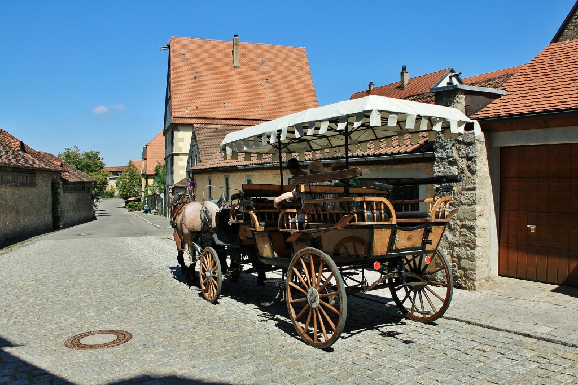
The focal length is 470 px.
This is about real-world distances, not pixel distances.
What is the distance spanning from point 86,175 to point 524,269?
40.6m

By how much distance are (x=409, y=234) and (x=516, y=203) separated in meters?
3.96

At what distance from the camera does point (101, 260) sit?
43.4 ft

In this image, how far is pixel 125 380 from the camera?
445cm

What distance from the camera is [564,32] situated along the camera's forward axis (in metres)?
16.1

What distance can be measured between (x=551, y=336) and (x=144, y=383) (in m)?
4.46

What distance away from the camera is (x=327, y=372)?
4.58 m

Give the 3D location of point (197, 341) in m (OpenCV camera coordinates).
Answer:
(-1.10, 1.79, 5.68)

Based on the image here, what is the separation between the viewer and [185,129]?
128 feet

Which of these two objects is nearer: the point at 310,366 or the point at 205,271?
the point at 310,366

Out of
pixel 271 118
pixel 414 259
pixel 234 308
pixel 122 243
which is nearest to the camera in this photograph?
pixel 414 259

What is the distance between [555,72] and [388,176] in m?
3.47

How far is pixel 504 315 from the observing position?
6.30 metres

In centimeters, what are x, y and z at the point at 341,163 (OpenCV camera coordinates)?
(73, -40, 653)

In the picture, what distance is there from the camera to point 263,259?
21.4 ft

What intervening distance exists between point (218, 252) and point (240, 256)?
393mm

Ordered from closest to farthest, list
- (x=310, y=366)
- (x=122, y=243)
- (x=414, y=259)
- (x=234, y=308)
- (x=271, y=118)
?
(x=310, y=366) < (x=414, y=259) < (x=234, y=308) < (x=122, y=243) < (x=271, y=118)

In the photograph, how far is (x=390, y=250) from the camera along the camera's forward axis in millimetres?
5098

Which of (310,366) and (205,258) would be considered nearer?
(310,366)

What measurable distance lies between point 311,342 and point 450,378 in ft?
5.18

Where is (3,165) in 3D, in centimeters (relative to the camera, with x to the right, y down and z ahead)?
(-1219, -116, 2012)

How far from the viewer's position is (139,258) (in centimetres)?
1367

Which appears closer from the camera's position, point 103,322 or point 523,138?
point 103,322
